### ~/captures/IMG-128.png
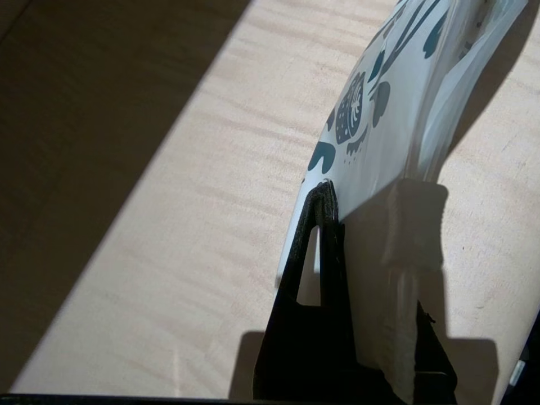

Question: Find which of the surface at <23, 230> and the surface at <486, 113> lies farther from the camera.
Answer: the surface at <23, 230>

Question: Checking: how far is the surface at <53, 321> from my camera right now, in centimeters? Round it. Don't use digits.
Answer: twenty centimetres

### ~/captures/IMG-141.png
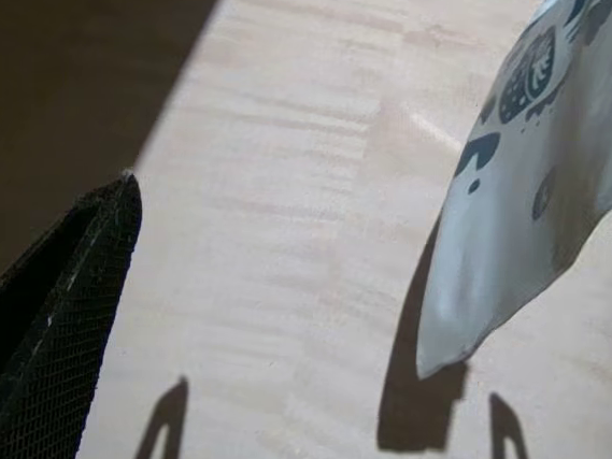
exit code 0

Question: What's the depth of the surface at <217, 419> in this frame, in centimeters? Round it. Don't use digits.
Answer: twenty-three centimetres

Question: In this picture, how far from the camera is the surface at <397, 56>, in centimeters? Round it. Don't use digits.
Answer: thirty centimetres

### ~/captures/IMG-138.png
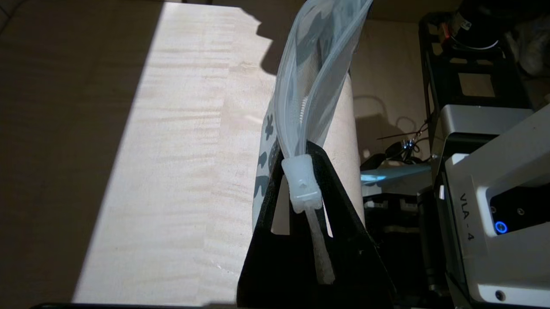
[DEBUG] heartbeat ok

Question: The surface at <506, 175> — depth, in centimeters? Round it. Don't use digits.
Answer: thirty-one centimetres

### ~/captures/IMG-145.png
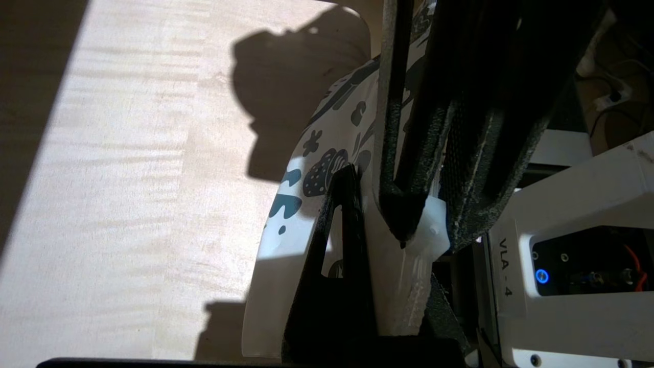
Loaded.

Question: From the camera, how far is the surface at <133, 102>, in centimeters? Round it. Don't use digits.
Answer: twenty-one centimetres

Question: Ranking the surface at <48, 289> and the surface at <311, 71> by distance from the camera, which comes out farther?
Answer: the surface at <311, 71>

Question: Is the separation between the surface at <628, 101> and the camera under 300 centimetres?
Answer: yep

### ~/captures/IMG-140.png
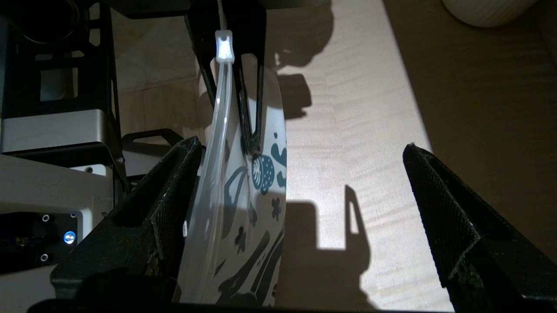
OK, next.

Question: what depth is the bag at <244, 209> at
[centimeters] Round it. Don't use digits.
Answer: fourteen centimetres

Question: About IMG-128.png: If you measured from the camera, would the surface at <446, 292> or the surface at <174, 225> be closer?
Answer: the surface at <446, 292>

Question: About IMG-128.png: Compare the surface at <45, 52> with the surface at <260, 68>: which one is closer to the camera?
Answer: the surface at <260, 68>

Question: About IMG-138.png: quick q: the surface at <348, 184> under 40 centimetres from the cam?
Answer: yep

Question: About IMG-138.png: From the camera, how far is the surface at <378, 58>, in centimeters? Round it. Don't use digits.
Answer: one hundred twenty-nine centimetres

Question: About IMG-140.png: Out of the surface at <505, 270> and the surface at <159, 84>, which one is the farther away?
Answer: the surface at <159, 84>

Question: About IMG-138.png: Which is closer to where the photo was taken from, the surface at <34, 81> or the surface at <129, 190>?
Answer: the surface at <129, 190>

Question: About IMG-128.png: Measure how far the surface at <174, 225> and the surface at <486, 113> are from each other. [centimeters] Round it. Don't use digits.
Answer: seventeen centimetres

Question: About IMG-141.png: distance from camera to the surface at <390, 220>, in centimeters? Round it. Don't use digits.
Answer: twenty-six centimetres

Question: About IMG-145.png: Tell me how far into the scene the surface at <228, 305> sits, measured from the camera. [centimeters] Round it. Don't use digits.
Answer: eighteen centimetres

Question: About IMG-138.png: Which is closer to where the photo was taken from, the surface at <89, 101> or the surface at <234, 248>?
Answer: the surface at <234, 248>

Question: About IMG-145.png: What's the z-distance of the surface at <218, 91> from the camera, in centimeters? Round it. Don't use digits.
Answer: twenty-three centimetres

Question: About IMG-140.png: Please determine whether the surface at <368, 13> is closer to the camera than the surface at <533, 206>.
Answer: nope

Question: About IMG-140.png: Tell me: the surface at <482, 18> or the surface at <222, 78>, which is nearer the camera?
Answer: the surface at <222, 78>

